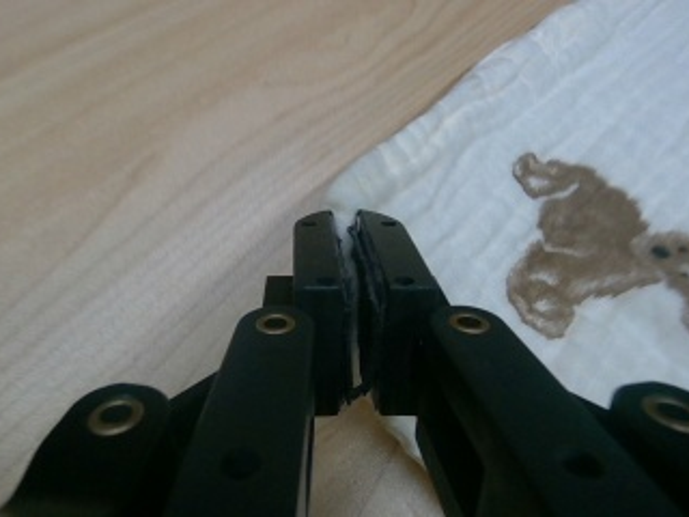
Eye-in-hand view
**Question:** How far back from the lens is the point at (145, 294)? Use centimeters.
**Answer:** 12.5 centimeters.

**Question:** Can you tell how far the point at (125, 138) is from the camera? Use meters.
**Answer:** 0.143 meters.

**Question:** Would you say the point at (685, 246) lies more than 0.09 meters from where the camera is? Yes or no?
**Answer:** Yes.

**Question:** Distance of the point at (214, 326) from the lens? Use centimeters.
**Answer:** 12.5 centimeters.

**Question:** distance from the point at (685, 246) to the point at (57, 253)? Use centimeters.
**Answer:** 19.5 centimeters.

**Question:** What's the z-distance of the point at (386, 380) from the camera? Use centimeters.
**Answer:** 8.6 centimeters.

